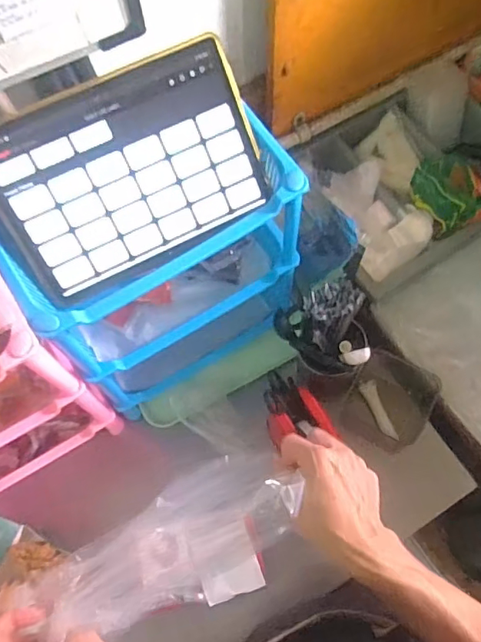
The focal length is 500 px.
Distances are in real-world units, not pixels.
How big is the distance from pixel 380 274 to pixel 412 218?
9.8 cm

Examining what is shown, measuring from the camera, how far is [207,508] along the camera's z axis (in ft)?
2.214

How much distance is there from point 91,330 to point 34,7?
34.0 cm

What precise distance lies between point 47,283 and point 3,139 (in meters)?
0.131

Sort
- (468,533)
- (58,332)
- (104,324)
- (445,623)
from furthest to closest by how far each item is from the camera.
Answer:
(468,533) → (104,324) → (58,332) → (445,623)

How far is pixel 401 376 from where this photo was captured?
2.498 ft

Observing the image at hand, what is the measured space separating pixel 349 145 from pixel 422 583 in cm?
69.8

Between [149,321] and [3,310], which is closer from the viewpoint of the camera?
[3,310]

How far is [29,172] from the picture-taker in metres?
0.512

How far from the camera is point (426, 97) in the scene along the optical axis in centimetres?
85.7

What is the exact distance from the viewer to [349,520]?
0.401 meters

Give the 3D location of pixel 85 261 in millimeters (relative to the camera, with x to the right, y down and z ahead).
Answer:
(-156, -56, 543)

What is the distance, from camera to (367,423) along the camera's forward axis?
0.782 metres

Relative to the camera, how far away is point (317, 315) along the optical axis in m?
0.627

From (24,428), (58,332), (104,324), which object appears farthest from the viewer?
(104,324)

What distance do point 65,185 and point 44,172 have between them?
0.020 m

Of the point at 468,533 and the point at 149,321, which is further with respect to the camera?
the point at 468,533

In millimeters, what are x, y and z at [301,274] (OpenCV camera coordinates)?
(94, -65, 767)

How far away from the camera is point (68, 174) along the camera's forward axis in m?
0.521

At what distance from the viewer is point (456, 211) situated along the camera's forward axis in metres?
0.749

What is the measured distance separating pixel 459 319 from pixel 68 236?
2.036 feet

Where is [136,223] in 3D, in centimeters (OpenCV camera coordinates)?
(-10.4, -9.5, 54.6)
